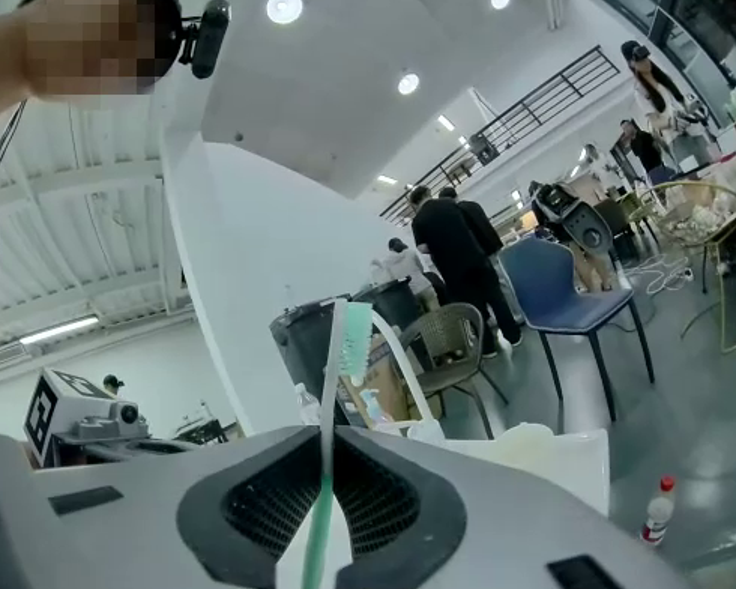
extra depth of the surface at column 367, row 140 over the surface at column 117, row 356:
3.51 metres
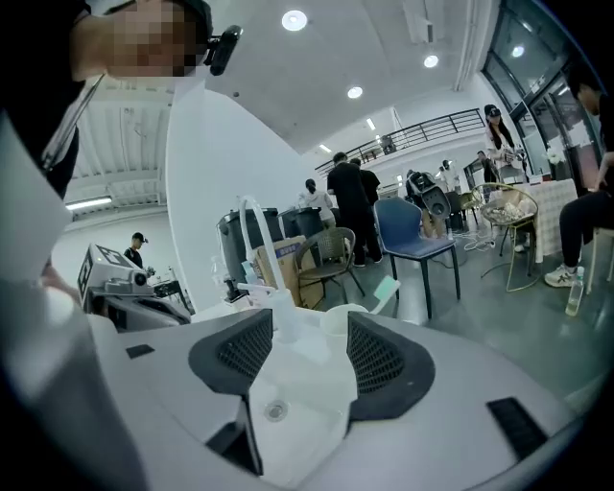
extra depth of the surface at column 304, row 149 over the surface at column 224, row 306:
6.04 metres
